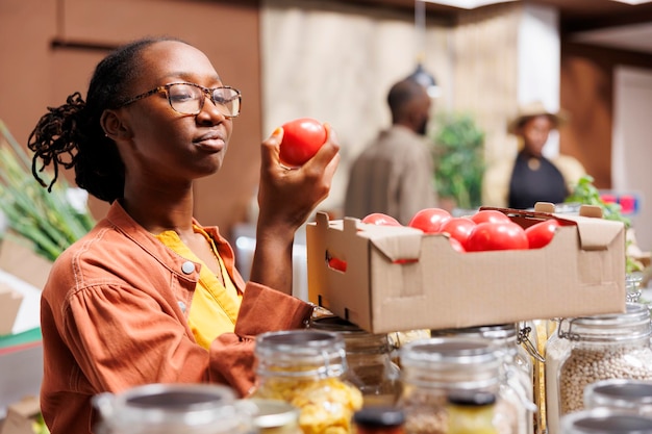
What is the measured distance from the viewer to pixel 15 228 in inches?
102

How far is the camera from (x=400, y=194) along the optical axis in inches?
151

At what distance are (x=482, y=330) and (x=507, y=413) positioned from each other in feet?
0.48

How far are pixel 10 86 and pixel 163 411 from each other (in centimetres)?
474

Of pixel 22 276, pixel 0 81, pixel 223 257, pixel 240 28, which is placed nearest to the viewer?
pixel 223 257

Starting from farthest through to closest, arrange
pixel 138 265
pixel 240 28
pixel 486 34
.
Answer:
pixel 486 34, pixel 240 28, pixel 138 265

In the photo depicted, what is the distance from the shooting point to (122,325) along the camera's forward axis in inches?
42.4

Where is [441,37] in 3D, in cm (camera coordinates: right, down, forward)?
(111, -173, 770)

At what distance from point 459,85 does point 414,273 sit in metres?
7.04

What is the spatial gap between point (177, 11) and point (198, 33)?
0.74 feet

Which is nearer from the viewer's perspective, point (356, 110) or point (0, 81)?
point (0, 81)

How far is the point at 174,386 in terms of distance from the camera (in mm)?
734

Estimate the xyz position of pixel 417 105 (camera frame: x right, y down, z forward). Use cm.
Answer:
(46, -56, 403)

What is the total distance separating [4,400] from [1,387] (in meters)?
0.04

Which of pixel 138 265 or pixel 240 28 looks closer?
pixel 138 265

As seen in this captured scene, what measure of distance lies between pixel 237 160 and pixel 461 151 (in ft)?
7.01

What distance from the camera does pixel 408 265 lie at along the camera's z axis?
0.94 meters

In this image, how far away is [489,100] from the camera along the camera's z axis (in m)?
7.45

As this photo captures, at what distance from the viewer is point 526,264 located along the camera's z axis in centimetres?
98

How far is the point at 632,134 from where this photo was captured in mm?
8617

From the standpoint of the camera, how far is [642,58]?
28.4 ft

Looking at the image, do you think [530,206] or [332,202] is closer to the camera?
[530,206]

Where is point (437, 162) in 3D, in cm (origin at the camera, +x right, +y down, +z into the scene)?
(101, -49, 716)
